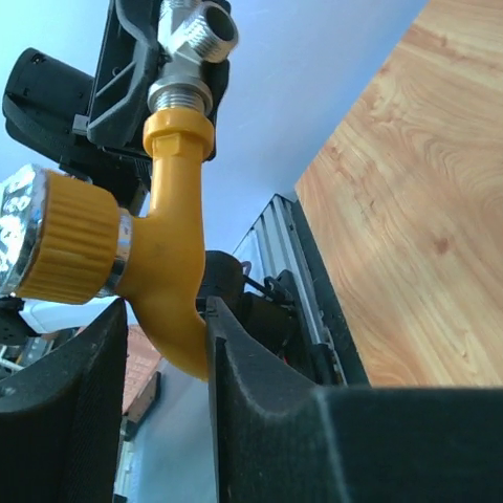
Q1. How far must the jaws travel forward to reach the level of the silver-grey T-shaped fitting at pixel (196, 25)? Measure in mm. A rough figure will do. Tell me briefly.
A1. 91 millimeters.

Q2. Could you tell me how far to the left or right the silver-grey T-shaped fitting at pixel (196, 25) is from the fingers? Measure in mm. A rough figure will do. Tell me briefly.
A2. Looks like 9 millimeters right.

